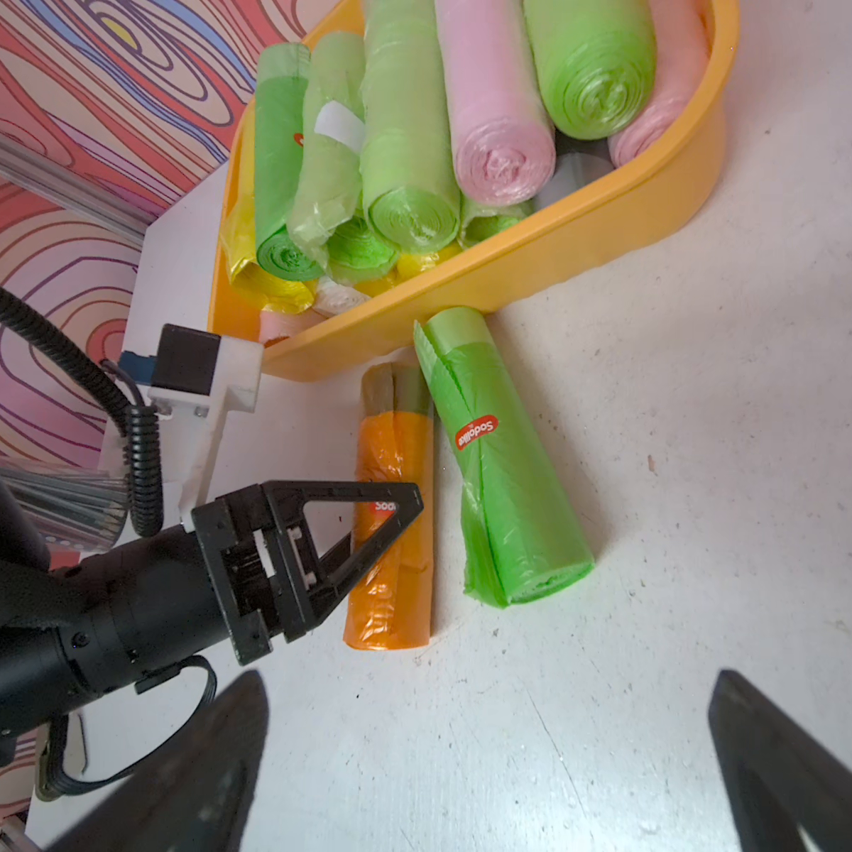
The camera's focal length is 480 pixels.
[request] If the image is split into two equal columns numbered 0 and 1 from the right, which holds the shallow orange-yellow plastic storage box at column 645, row 199, column 1 or column 0?
[reply] column 0
[request] A vertical line starts at the photo's centre and slides sideways. To reach a side edge without ever crossing the shallow orange-yellow plastic storage box at column 645, row 199, which way should it slide, right or left?
[reply] left
